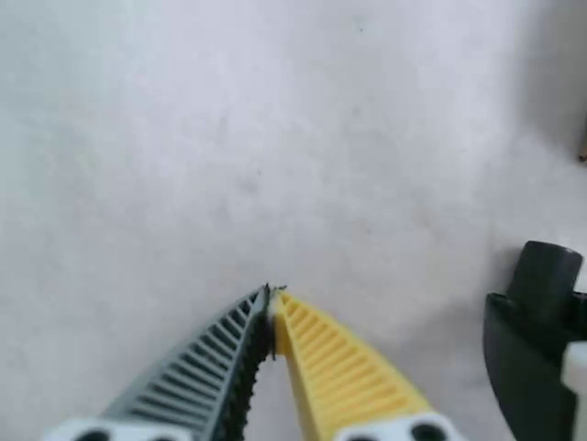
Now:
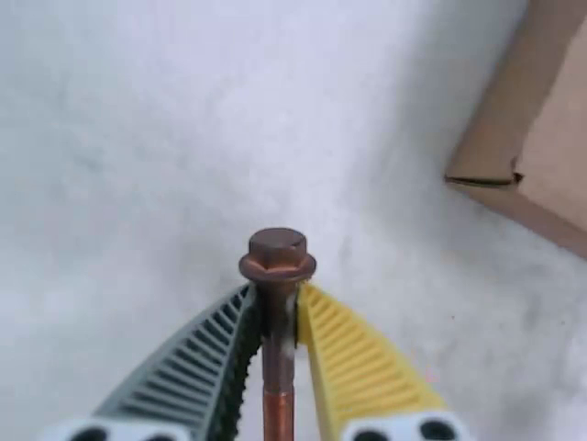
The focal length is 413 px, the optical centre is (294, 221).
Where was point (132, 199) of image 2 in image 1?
[275, 204]
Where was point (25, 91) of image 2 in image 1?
[176, 121]
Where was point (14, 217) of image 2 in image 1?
[174, 232]
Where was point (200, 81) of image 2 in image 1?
[323, 91]
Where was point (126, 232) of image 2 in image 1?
[273, 235]
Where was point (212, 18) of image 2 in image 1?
[326, 37]
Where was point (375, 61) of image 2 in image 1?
[479, 48]
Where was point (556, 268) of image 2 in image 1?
out of view
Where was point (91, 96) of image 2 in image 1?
[231, 118]
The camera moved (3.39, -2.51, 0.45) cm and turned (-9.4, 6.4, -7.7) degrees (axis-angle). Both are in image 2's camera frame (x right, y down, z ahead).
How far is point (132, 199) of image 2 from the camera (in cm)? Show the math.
In image 1: (275, 204)
Lens distortion: small
Corrected for the turn = (275, 204) rotated by (9.4, -6.4, 7.7) degrees = (235, 129)
Shift in x = 235 - 132 = 103 px
Pixels from centre = 235 - 294 = -59 px
Depth = (focal length * move right - pixels from centre * move ahead) / shift = (413 * 3.39 - (-59) * 0.45) / 103 = (1400.07 - (-26.55)) / 103 = 1426.62 / 103 = 13.9 cm
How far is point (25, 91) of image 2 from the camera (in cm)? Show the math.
In image 1: (176, 121)
Lens distortion: small
Corrected for the turn = (176, 121) rotated by (9.4, -6.4, 7.7) degrees = (136, 20)
Shift in x = 136 - 25 = 111 px
Pixels from centre = 136 - 294 = -158 px
Depth = (focal length * move right - pixels from centre * move ahead) / shift = (413 * 3.39 - (-158) * 0.45) / 111 = (1400.07 - (-71.1)) / 111 = 1471.17 / 111 = 13.3 cm
